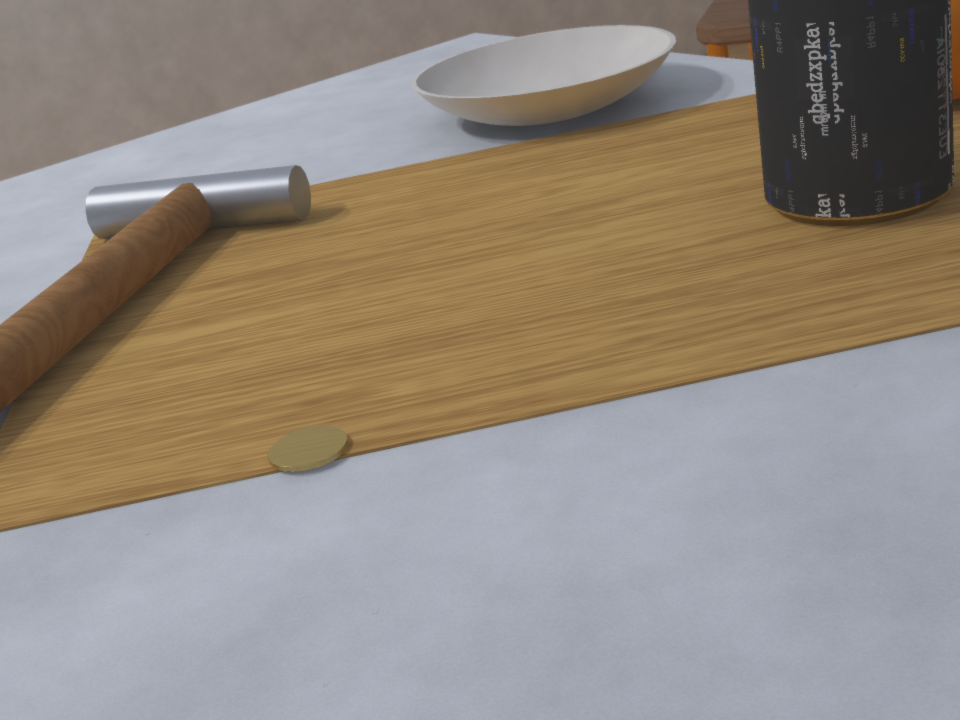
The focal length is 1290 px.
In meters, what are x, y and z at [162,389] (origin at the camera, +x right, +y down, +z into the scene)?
(-0.116, 0.011, 0.473)

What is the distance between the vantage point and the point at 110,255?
55.2 centimetres

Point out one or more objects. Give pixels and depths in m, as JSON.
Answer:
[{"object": "bowl", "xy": [545, 71], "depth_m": 0.789}]

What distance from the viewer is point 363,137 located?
0.762 meters

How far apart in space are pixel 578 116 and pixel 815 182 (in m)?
0.240

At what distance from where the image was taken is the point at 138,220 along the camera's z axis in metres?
0.588

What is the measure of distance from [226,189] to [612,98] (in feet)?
0.703

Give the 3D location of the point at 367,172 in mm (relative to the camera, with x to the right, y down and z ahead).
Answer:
(-60, -100, 692)

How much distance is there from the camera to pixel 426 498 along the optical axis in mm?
371

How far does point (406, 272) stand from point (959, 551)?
0.286m

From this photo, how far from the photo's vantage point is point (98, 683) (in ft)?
1.044

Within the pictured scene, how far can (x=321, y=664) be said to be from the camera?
310 millimetres

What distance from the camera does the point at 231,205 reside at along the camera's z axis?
624mm

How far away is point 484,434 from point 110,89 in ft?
8.858

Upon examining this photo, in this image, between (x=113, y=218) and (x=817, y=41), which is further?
(x=113, y=218)

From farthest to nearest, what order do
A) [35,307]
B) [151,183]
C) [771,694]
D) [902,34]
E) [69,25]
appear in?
[69,25], [151,183], [35,307], [902,34], [771,694]

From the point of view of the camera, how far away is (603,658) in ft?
0.962

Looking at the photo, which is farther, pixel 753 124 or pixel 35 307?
pixel 753 124
